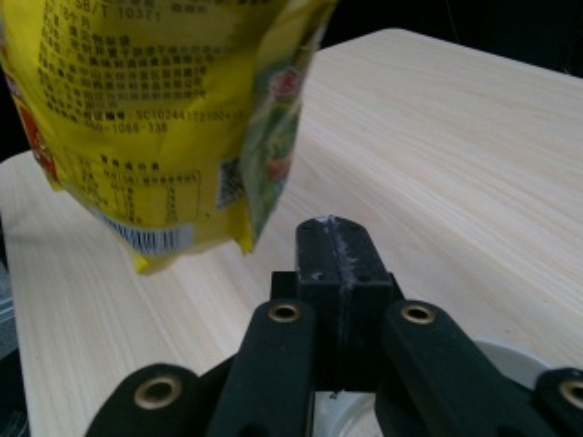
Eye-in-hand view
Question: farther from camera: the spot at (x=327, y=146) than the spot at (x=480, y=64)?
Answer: No

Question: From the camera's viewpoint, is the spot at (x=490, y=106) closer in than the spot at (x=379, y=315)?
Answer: No

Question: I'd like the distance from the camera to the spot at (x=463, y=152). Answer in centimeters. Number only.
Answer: 36.9

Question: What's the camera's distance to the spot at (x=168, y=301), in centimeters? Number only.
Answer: 26.9

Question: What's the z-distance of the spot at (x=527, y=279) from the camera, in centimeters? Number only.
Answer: 25.6

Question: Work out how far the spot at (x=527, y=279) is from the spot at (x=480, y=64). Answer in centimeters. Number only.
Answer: 35.6

